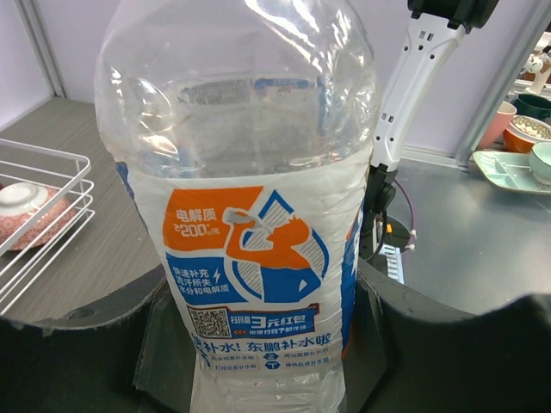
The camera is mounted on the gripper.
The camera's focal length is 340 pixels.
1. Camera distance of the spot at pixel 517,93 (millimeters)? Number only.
918
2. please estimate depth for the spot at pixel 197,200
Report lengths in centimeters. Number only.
6.9
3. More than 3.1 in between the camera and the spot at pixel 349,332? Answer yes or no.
yes
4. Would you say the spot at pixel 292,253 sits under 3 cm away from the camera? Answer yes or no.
no
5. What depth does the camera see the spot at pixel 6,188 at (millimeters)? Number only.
473
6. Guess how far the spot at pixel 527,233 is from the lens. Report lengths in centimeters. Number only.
62.8
